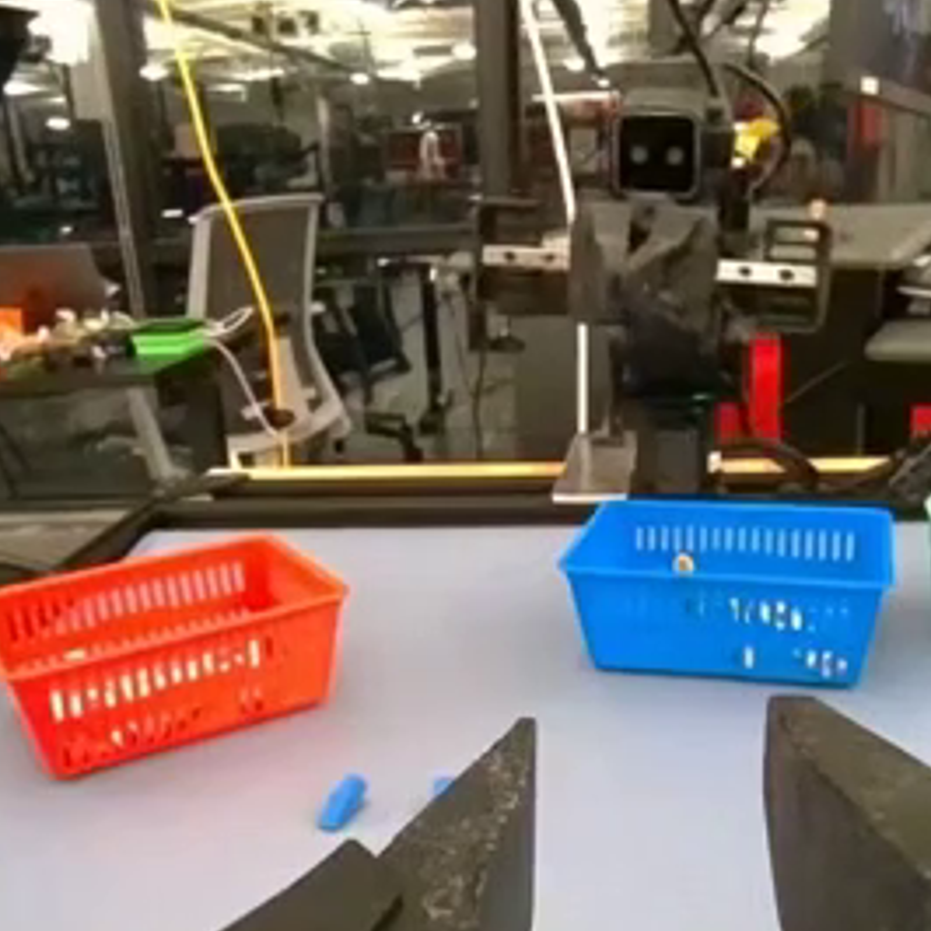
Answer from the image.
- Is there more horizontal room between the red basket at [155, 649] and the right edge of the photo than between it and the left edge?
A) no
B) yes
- B
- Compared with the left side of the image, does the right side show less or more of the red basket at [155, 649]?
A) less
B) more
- A
